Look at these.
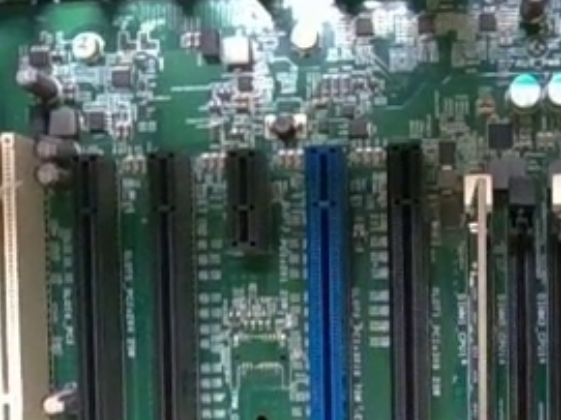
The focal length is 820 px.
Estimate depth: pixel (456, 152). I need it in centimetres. 20.9 centimetres
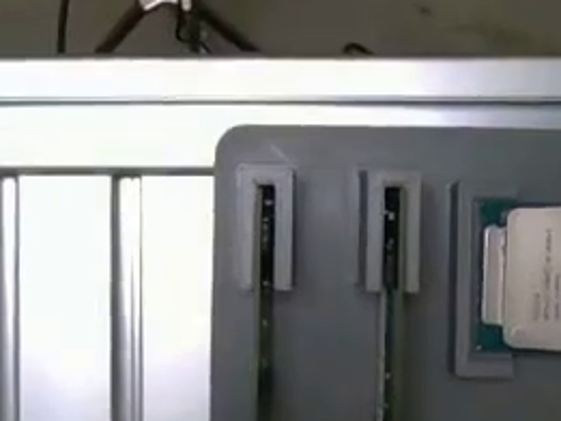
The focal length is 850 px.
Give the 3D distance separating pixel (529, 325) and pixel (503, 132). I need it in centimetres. 6.0 centimetres
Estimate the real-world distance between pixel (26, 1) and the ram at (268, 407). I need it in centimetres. 97.4 centimetres
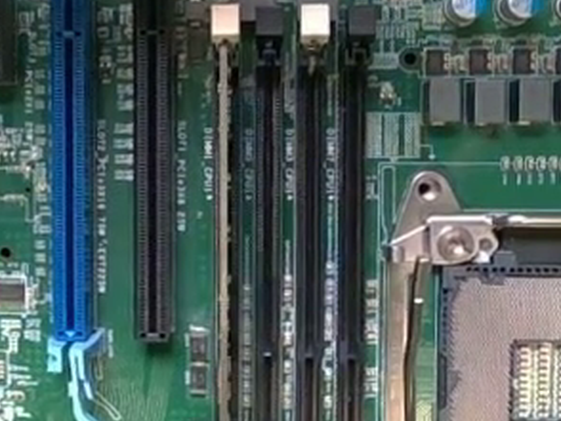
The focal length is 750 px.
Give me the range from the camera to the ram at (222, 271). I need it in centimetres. 18.0 centimetres
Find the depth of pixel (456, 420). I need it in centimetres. 19.6 centimetres
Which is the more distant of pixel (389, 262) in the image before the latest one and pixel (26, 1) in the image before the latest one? Pixel (26, 1) in the image before the latest one
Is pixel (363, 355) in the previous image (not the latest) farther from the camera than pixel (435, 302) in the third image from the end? Yes
